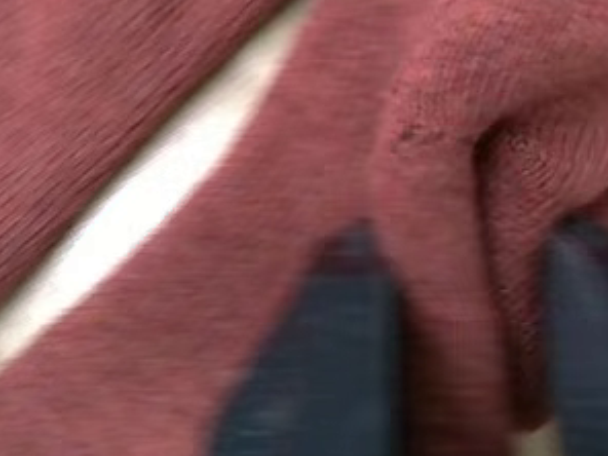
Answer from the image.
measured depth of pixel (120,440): 9.0 cm.
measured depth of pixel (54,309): 10.4 cm.
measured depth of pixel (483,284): 8.7 cm.
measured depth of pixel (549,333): 7.7 cm.
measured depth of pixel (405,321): 8.7 cm.
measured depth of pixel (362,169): 9.7 cm.
